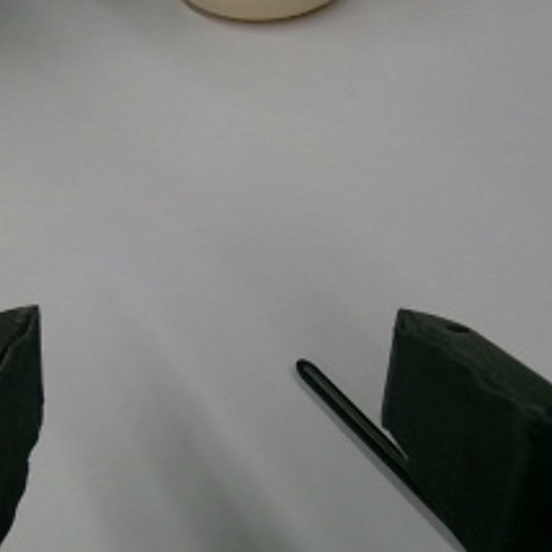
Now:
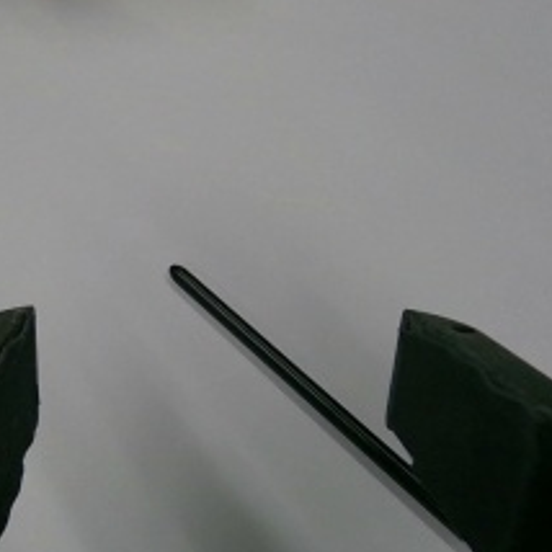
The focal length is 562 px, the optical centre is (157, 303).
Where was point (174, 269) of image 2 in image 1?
[300, 363]
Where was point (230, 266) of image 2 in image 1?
[361, 364]
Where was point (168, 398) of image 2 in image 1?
[295, 512]
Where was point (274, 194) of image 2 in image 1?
[408, 284]
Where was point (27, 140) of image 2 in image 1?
[141, 203]
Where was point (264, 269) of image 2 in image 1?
hidden
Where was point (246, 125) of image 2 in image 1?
[375, 202]
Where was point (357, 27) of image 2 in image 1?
[495, 98]
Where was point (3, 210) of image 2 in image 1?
[117, 278]
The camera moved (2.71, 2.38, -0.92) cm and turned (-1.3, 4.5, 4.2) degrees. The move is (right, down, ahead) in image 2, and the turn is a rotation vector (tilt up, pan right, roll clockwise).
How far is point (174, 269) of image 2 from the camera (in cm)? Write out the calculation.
Match in image 1: (300, 363)
Lens distortion: small
Without the rotation = (300, 363) rotated by (1.3, -4.5, -4.2) degrees = (257, 340)
Disparity in x = 257 - 174 = 83 px
Pixels from centre = 257 - 157 = 100 px
Depth = (focal length * move right - pixels from centre * move ahead) / disparity = (562 * 2.71 - 100 * (-0.92)) / 83 = (1523.02 - (-92)) / 83 = 1615.02 / 83 = 19.5 cm
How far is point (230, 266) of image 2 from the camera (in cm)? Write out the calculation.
Match in image 1: (361, 364)
Lens distortion: small
Without the rotation = (361, 364) rotated by (1.3, -4.5, -4.2) degrees = (315, 337)
Disparity in x = 315 - 230 = 85 px
Pixels from centre = 315 - 157 = 158 px
Depth = (focal length * move right - pixels from centre * move ahead) / disparity = (562 * 2.71 - 158 * (-0.92)) / 85 = (1523.02 - (-145.36)) / 85 = 1668.38 / 85 = 19.6 cm
